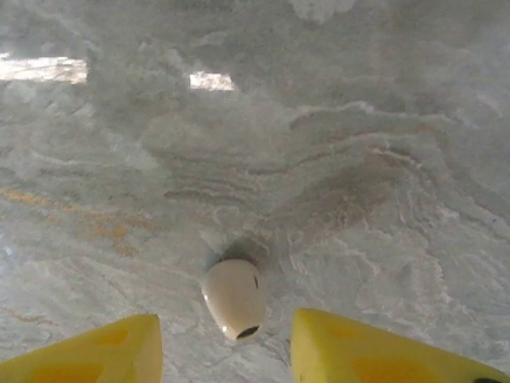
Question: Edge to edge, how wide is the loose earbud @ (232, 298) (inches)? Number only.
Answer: 0.5

